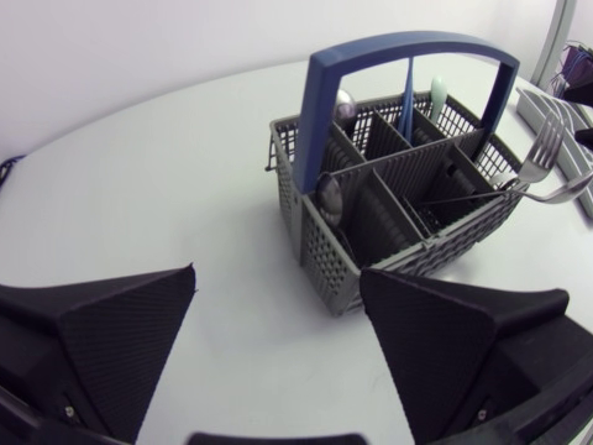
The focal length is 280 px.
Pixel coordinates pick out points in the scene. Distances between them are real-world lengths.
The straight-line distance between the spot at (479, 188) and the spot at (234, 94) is 42 centimetres.
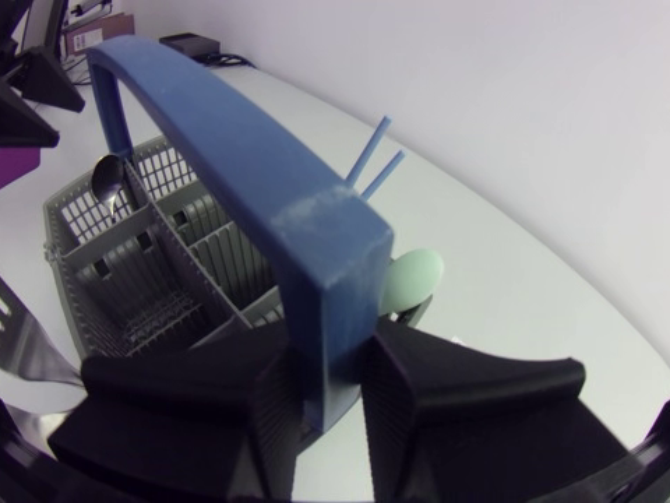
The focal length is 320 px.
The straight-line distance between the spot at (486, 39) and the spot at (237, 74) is 57 centimetres.
